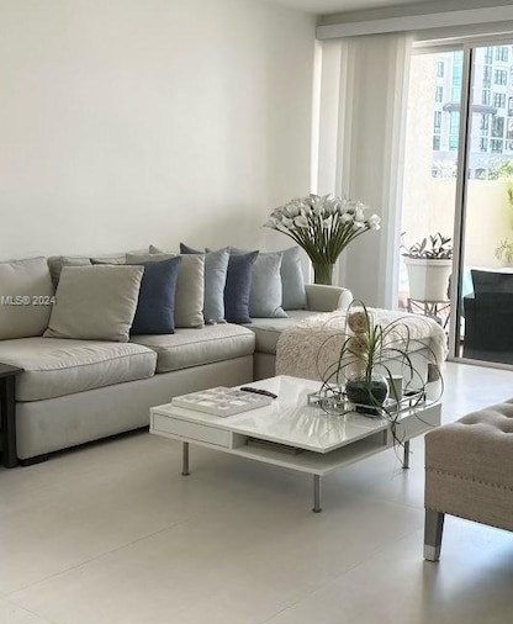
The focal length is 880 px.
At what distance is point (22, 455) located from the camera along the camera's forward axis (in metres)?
3.95

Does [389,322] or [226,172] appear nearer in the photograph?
[389,322]

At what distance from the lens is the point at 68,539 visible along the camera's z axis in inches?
125

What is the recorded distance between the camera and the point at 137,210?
559cm

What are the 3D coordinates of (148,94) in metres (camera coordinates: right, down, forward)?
(-0.67, -1.36, 5.55)

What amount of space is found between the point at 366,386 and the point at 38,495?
1.40 m

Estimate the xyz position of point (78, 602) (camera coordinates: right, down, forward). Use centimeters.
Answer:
(-54, 88, 271)

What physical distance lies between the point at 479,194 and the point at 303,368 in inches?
87.9

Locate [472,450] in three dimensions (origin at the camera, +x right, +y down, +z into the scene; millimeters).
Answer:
(709, 455, 2875)

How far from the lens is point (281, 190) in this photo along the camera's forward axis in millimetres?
6687

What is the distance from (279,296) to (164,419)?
205cm

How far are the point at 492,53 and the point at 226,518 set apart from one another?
4.14 m

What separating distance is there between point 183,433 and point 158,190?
2.43 metres

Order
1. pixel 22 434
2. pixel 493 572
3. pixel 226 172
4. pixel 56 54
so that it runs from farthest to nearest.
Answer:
pixel 226 172 > pixel 56 54 > pixel 22 434 > pixel 493 572

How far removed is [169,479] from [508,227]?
3395 mm

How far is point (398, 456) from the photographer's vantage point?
166 inches

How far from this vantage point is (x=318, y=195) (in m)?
6.69

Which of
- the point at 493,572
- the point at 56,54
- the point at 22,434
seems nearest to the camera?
the point at 493,572

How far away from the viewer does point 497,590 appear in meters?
2.82

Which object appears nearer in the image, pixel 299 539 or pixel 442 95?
pixel 299 539

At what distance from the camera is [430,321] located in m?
5.33

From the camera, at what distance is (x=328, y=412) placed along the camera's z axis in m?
3.66

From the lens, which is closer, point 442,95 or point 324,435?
point 324,435
